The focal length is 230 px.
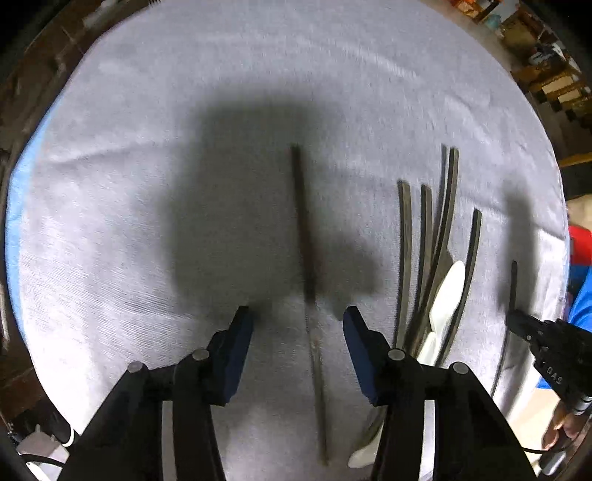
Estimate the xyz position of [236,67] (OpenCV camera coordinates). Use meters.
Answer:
(-0.046, -0.144, 0.129)

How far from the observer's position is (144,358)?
0.390 ft

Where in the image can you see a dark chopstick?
(302,221)

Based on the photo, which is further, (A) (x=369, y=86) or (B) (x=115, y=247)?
(A) (x=369, y=86)

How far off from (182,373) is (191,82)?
0.187 m

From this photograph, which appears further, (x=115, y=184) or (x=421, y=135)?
(x=421, y=135)

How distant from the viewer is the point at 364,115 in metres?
0.141

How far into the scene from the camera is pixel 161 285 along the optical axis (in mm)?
123

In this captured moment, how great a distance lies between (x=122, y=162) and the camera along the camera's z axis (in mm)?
119

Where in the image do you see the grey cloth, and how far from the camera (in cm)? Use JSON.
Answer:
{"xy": [184, 110], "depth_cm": 12.4}

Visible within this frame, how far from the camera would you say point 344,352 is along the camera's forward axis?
136mm

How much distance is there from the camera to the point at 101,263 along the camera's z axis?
0.116m

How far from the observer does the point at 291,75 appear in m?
0.134

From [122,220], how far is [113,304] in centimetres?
5.9

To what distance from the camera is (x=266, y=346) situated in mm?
130

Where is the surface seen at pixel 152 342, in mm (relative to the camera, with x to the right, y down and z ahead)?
(-94, 59, 121)

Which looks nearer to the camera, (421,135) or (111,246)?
(111,246)

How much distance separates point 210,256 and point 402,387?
0.383 feet

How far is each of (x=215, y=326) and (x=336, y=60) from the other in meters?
0.224
